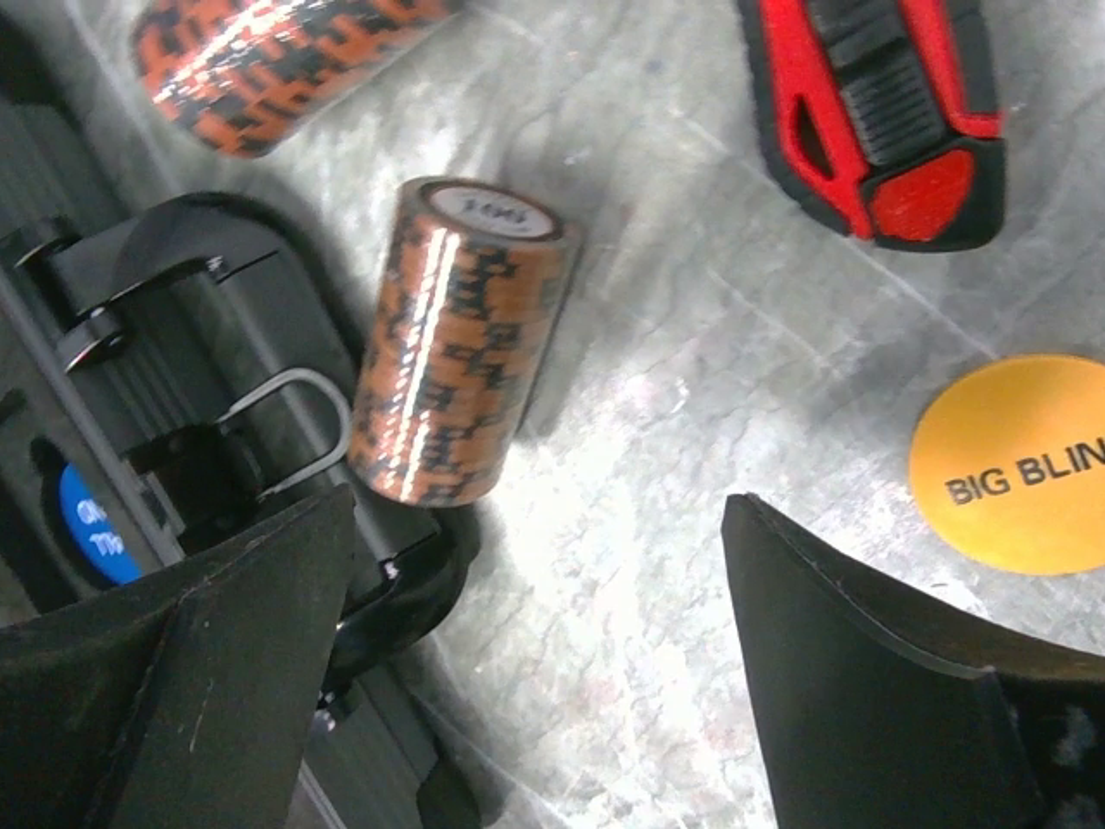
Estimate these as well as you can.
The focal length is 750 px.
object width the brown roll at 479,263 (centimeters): 3.7
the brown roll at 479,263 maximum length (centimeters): 7.6
